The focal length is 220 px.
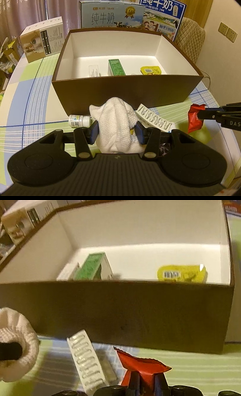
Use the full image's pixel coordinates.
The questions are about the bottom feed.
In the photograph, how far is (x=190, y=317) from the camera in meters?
0.215

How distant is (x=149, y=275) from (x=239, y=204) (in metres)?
0.306

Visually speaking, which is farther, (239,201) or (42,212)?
(42,212)

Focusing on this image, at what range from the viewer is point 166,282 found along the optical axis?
19.1cm

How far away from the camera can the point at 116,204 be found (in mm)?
408

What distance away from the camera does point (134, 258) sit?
1.426 ft

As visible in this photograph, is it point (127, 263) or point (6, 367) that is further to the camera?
point (127, 263)

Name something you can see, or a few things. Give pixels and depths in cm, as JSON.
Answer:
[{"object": "red wrapper", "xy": [144, 371], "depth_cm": 13.2}]

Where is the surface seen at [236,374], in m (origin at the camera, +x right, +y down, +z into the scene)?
(0.136, 0.089, 0.224)

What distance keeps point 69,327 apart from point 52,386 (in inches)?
3.45

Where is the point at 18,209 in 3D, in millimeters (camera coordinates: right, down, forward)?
(-282, -248, 528)

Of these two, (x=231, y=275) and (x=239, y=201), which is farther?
(x=239, y=201)

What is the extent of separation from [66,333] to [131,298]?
0.483ft

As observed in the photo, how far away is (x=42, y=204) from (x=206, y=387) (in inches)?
21.29

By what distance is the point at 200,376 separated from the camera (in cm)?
23.8

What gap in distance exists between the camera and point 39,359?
1.063ft

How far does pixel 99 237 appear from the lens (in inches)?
18.95

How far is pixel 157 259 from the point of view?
1.359ft
